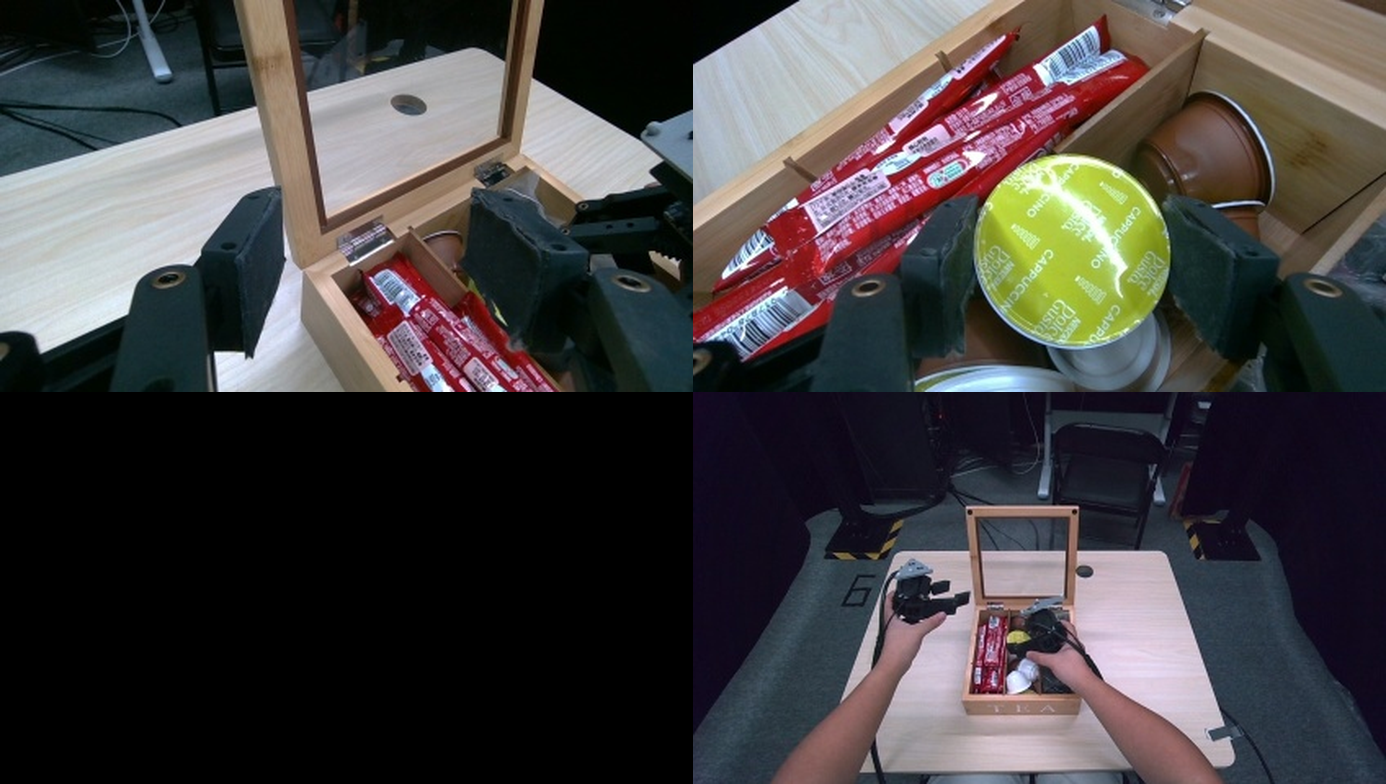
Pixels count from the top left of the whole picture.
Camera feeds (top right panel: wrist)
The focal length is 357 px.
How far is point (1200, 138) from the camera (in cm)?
12.4
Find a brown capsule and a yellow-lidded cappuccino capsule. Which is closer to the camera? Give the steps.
Brown capsule: at (1204, 154), depth ≈ 12.2 cm
Yellow-lidded cappuccino capsule: at (1071, 245), depth ≈ 7.9 cm
Depths: 7.9 < 12.2
Answer: yellow-lidded cappuccino capsule
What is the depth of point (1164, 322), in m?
0.128
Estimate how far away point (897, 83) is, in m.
0.138
